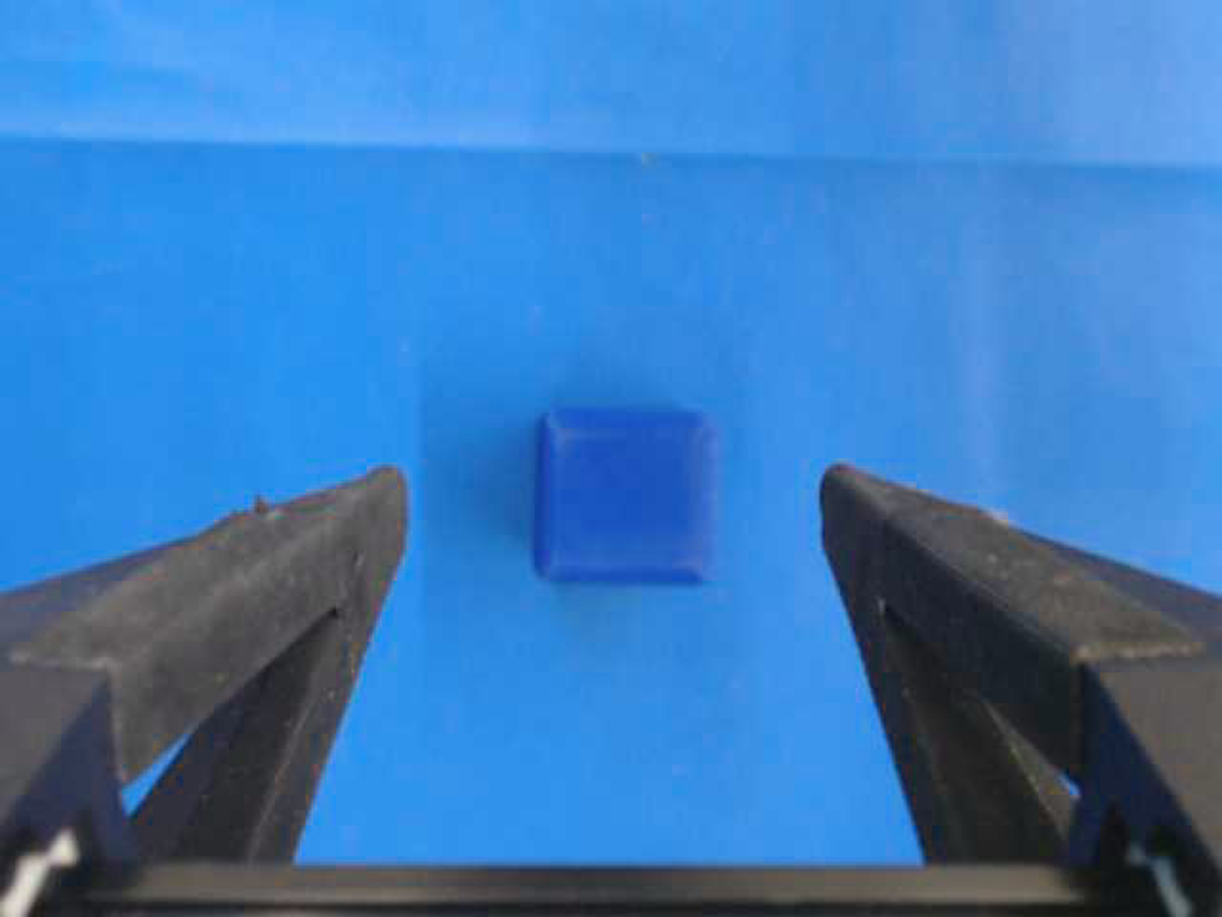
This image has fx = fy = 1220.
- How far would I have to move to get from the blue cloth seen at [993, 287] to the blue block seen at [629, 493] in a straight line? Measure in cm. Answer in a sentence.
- The 3D distance between the blue cloth seen at [993, 287] and the blue block seen at [629, 493] comes to 11.2 cm.
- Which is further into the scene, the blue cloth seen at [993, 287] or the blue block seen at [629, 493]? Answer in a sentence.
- When the blue cloth seen at [993, 287] and the blue block seen at [629, 493] are compared by camera distance, the farther is the blue cloth.
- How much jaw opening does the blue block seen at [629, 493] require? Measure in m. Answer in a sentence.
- To fit around the blue block seen at [629, 493], the fingers should spread 0.039 m.
